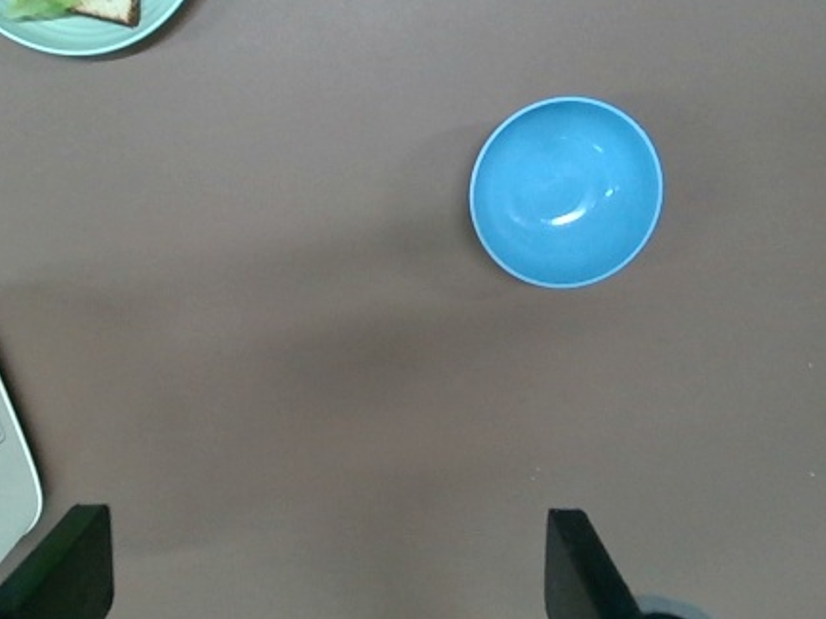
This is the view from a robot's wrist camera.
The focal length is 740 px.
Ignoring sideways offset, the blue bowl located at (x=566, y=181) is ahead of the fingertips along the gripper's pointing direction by 0.393 m.
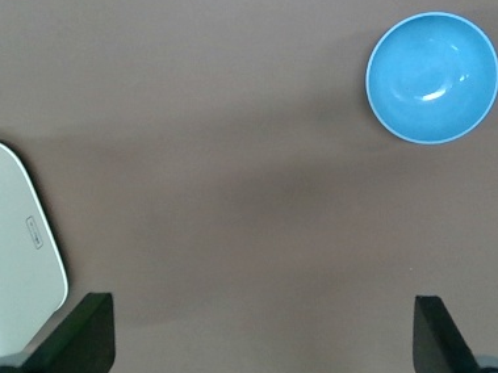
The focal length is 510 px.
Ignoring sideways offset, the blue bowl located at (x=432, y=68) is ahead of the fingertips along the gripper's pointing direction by 0.393 m.
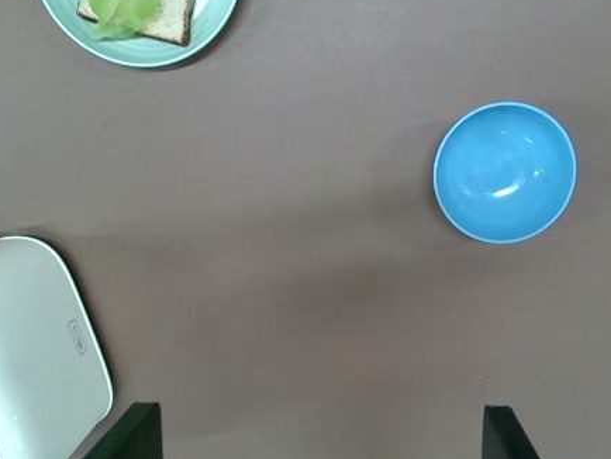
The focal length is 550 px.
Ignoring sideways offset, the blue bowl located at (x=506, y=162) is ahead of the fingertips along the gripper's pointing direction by 0.392 m.
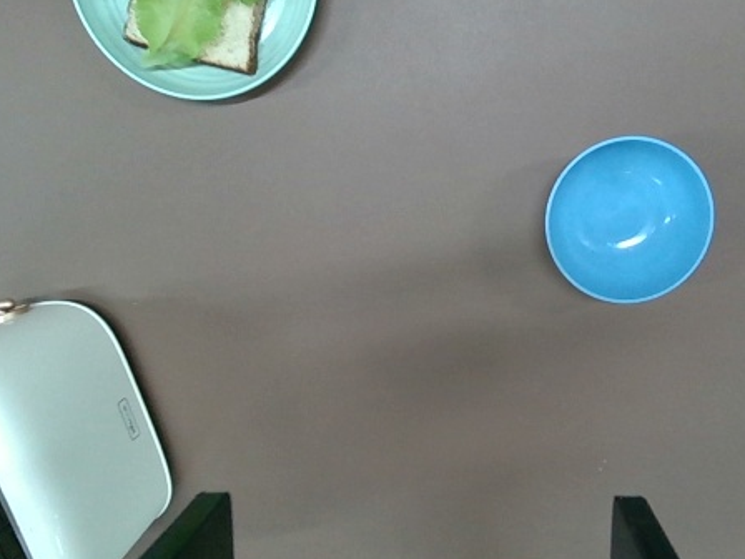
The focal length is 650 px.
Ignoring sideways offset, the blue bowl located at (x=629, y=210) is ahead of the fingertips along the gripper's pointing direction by 0.393 m.
